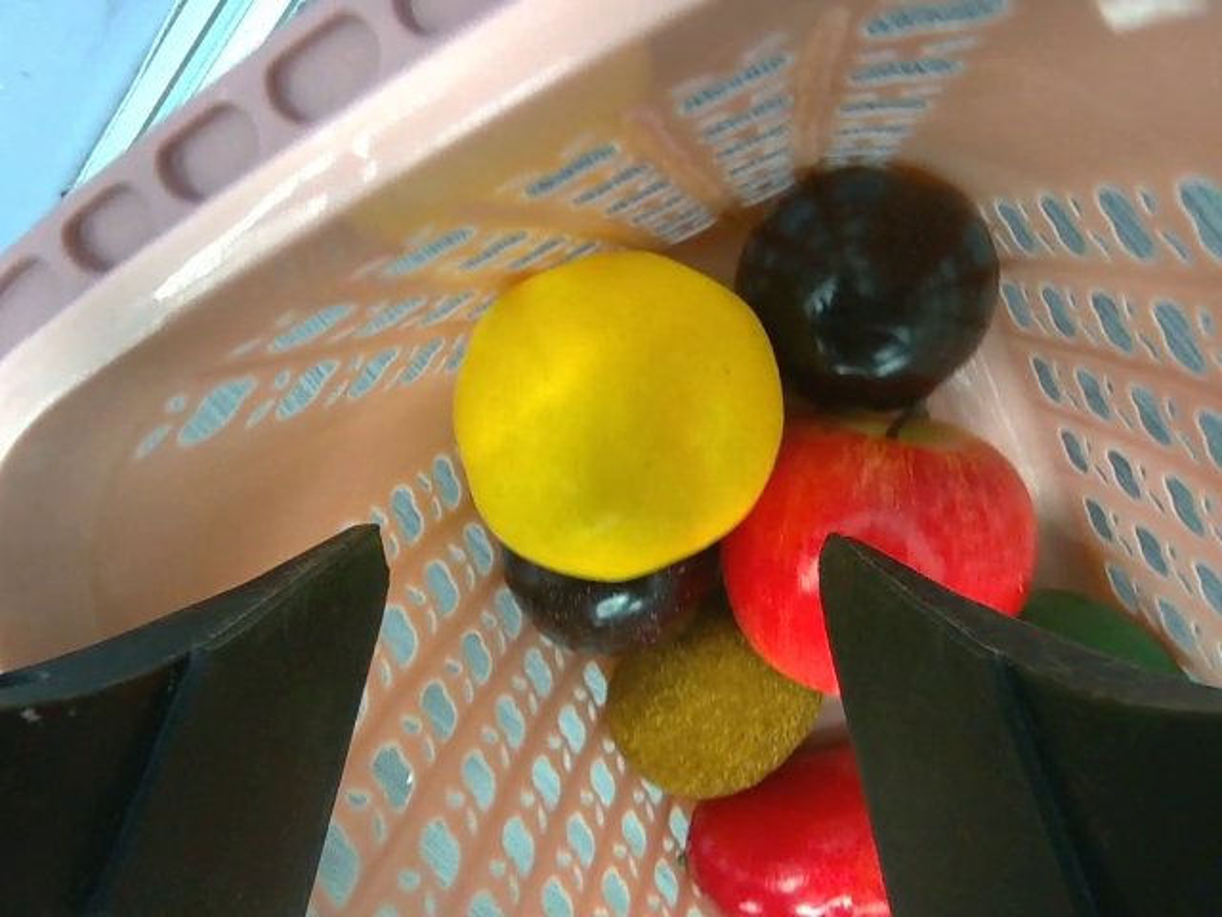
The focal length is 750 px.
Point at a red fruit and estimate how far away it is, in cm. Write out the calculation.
Location: (927, 495)
Opposite edges: (728, 595), (1012, 468)
Apparent span = √((1012 − 728)² + (595 − 468)²) = 311 px
Actual span ≈ 7.5 cm
Distance = focal length × actual span ÷ apparent span = 750 × 7.5 ÷ 311 = 18.1 cm
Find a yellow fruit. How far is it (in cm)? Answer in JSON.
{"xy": [617, 392], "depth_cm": 13.9}
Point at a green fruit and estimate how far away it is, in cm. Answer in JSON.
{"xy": [1096, 625], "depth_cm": 19.3}
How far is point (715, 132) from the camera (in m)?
0.108
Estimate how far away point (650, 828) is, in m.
0.243
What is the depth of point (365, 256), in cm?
8.9
